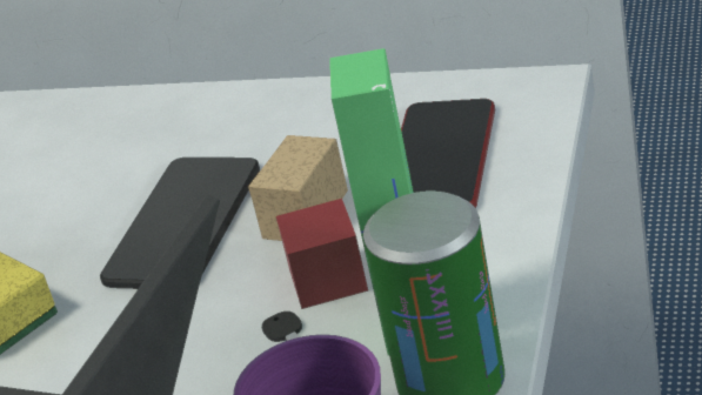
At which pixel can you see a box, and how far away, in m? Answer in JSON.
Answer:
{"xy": [296, 180], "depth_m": 1.081}

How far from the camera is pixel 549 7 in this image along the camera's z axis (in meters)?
1.360

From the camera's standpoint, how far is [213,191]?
116.1 centimetres

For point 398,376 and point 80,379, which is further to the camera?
point 398,376

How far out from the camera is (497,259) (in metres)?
1.045

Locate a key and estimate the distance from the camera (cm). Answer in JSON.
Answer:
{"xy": [282, 326], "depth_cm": 102.2}

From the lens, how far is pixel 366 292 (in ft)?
3.418

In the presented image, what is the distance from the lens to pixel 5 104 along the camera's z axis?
4.429 ft

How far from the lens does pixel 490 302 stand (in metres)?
0.906

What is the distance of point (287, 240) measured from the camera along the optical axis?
1.026 meters

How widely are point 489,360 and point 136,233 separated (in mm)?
328

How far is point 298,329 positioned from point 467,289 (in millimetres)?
173

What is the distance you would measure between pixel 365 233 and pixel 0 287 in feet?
0.988

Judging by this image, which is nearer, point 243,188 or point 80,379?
point 80,379

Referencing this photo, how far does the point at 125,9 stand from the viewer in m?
1.456

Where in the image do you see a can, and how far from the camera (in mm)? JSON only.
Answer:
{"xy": [435, 302], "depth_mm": 876}

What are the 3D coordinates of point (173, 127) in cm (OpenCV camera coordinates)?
(-14.3, -5.6, 126.5)

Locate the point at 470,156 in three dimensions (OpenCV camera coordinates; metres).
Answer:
(0.086, -0.029, 1.136)

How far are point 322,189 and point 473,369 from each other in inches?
9.42
